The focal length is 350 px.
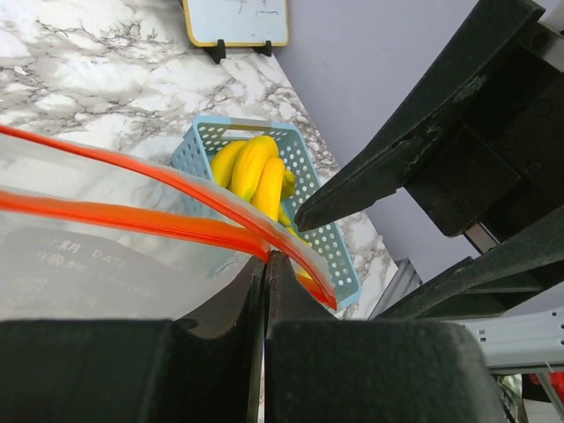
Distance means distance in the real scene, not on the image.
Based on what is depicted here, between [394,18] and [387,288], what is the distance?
21.40 inches

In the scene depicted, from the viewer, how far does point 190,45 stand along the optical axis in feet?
1.95

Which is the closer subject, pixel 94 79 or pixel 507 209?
pixel 507 209

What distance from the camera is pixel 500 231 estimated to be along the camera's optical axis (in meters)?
0.17

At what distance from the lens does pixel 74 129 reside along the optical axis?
1.322ft

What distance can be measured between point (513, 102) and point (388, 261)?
0.68 meters

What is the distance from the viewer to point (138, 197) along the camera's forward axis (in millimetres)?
428

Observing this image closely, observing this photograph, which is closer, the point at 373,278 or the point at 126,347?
the point at 126,347

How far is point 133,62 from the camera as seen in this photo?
0.50m

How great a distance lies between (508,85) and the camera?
0.14 m

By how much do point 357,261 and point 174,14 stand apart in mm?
567

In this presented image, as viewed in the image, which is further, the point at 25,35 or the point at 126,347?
the point at 25,35

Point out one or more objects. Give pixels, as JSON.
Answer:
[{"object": "zip-top bag", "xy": [89, 265]}]

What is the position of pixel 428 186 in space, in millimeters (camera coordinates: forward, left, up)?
(185, -77, 16)

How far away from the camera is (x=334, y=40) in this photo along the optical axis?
0.73m

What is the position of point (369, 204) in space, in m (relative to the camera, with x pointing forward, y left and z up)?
(0.177, -0.043, 0.006)

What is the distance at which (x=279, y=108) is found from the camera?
0.71 metres

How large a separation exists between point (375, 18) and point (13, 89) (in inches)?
24.26
